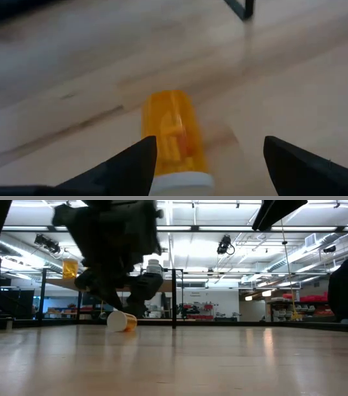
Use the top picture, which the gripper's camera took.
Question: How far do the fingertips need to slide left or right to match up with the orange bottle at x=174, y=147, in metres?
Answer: left: 0.022 m

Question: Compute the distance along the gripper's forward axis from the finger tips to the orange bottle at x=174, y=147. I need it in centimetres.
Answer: 1.7 cm

